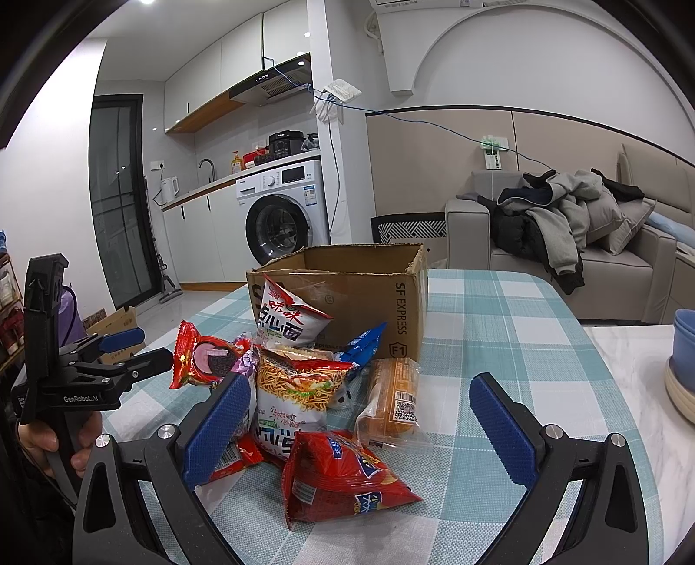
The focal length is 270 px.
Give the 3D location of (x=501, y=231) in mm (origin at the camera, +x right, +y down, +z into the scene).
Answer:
(601, -298, 995)

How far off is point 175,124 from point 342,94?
1840 mm

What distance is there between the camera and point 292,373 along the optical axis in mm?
188

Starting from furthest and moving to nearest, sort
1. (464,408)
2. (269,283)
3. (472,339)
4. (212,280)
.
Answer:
(212,280) > (472,339) > (269,283) > (464,408)

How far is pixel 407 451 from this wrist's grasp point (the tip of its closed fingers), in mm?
104

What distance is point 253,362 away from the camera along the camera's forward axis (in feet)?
0.637

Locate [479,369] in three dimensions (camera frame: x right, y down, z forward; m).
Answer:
(0.128, 0.072, 0.261)

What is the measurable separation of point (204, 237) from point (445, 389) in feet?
7.312

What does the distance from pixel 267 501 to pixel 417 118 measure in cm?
200.4

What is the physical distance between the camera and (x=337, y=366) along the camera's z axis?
19.4 centimetres

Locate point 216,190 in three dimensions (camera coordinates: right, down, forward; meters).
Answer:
(-1.082, -0.837, 1.658)

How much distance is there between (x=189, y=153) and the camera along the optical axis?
205.0 cm

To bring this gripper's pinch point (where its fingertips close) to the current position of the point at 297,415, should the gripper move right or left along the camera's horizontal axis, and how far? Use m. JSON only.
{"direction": "left", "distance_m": 0.044}

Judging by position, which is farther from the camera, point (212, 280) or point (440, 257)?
point (212, 280)

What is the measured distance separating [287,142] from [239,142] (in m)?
0.772

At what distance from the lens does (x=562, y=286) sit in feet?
2.899

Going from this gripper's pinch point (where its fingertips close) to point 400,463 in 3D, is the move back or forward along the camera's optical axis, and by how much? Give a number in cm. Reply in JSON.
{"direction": "forward", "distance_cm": 4.5}

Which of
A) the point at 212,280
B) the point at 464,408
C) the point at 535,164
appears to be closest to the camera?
the point at 464,408

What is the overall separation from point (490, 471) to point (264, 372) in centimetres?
18.8

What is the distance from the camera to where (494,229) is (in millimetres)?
1033

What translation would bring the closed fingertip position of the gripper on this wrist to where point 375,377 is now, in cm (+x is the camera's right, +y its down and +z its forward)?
(1.2, 3.0, 9.7)

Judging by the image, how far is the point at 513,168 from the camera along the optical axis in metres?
1.401

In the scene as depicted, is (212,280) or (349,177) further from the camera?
(212,280)

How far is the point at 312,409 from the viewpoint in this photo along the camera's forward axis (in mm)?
173

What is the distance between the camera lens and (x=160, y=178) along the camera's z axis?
1825mm

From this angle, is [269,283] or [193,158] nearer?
[269,283]

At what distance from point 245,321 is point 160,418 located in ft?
0.792
